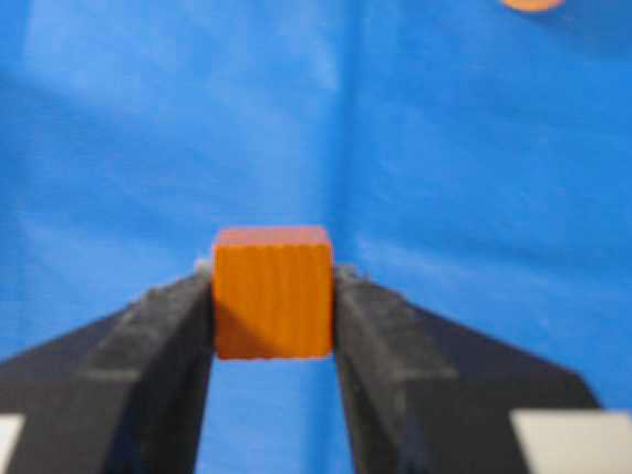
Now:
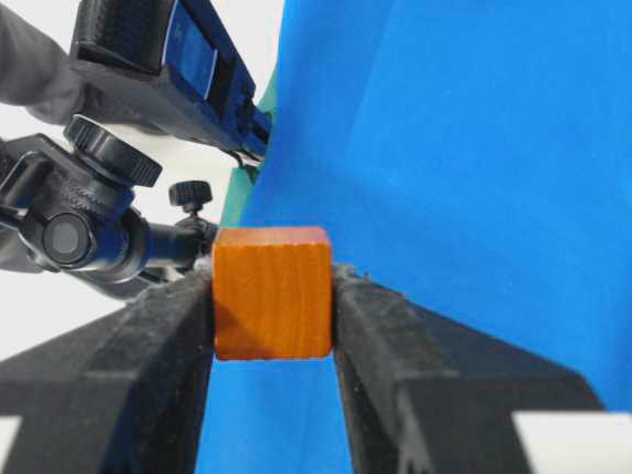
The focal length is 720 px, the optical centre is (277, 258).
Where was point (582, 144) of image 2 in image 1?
[274, 23]
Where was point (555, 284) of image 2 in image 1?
[260, 175]
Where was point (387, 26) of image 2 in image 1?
out of view
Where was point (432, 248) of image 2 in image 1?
[130, 150]
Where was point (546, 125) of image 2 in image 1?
[235, 6]
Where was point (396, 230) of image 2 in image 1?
[90, 135]
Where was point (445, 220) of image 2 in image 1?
[141, 119]
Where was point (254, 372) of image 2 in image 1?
out of view
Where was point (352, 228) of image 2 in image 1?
[42, 137]
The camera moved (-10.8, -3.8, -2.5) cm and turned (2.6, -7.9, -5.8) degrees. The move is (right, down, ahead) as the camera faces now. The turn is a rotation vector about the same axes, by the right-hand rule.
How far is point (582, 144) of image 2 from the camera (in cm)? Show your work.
Match in image 1: (274, 23)
Lens distortion: small
Corrected for the turn = (274, 23) rotated by (-2.6, 7.9, 5.8) degrees = (395, 62)
Disparity in x = 395 - 582 = -187 px
Pixels from centre = 395 - 277 = 118 px
Depth = (focal length × move right - pixels from centre × move ahead) / disparity = (720 × (-10.8) - 118 × (-2.5)) / (-187) = (-7776 - (-295)) / (-187) = -7481 / (-187) = 40.0 cm
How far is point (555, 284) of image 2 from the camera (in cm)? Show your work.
Match in image 1: (260, 175)
Lens distortion: small
Corrected for the turn = (260, 175) rotated by (-2.6, 7.9, 5.8) degrees = (366, 211)
Disparity in x = 366 - 555 = -189 px
Pixels from centre = 366 - 277 = 89 px
Depth = (focal length × move right - pixels from centre × move ahead) / disparity = (720 × (-10.8) - 89 × (-2.5)) / (-189) = (-7776 - (-222.5)) / (-189) = -7553.5 / (-189) = 40.0 cm
